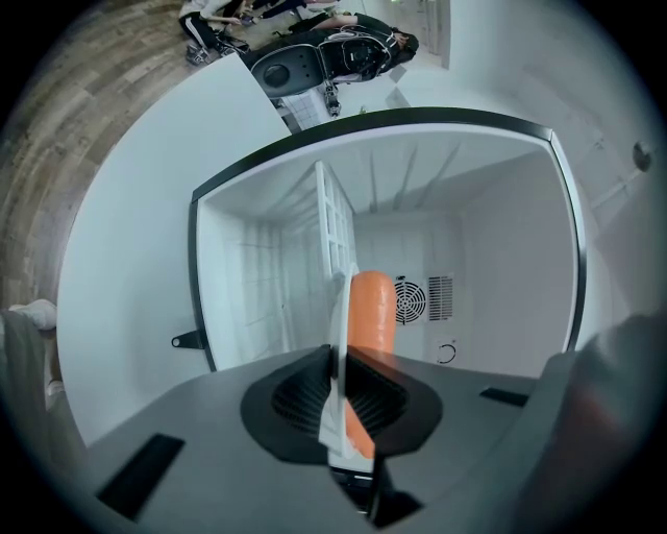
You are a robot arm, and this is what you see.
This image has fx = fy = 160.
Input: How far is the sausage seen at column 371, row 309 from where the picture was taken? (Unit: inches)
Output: about 4.8 in
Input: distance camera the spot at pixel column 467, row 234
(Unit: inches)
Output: about 9.5 in
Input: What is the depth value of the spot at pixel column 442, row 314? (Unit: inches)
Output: about 10.6 in
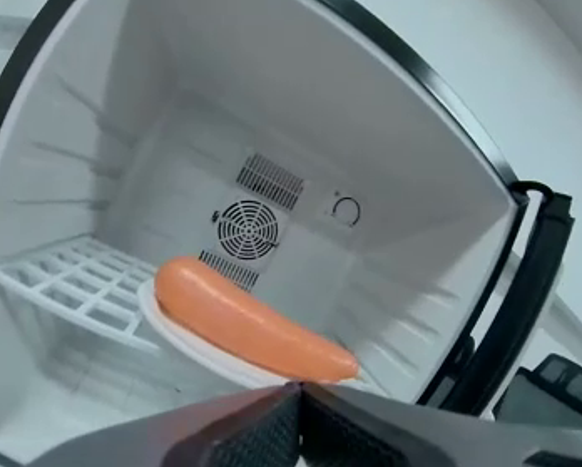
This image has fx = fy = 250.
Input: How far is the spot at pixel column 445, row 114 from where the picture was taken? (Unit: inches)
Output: about 6.4 in
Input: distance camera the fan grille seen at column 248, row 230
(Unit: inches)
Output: about 13.4 in
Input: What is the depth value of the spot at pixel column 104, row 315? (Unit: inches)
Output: about 5.7 in
